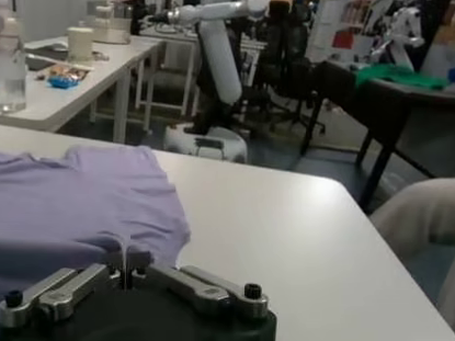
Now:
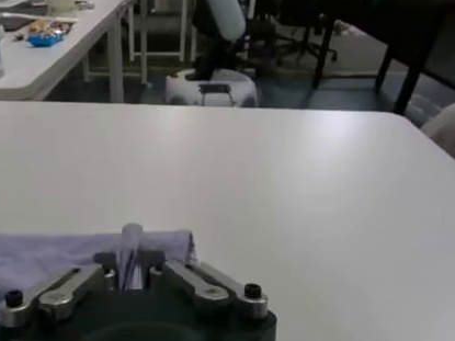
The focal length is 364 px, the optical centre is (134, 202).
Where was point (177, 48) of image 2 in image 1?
[180, 103]
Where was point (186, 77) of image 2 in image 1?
[185, 129]
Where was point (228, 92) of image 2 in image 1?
[221, 148]
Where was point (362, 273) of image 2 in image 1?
[275, 282]
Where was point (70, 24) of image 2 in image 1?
[86, 72]
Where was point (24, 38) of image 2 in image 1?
[45, 79]
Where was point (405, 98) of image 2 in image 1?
[377, 174]
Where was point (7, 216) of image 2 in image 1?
[22, 214]
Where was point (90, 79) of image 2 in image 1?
[95, 120]
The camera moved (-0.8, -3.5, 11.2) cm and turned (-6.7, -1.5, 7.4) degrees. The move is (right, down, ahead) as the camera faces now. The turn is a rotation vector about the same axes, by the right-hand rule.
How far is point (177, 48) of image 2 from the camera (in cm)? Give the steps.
Match in image 1: (180, 103)
Lens distortion: small
With the camera's turn undone = (180, 103) rotated by (6.7, 1.5, -7.4) degrees = (175, 49)
Parallax in x = 175 - 177 = -2 px, too small to triangulate
Depth ≈ 372.3 cm
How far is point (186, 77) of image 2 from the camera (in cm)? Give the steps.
Match in image 1: (185, 129)
Lens distortion: small
With the camera's turn undone = (185, 129) rotated by (6.7, 1.5, -7.4) degrees = (184, 76)
Parallax in x = 184 - 186 = -2 px, too small to triangulate
Depth ≈ 226.7 cm
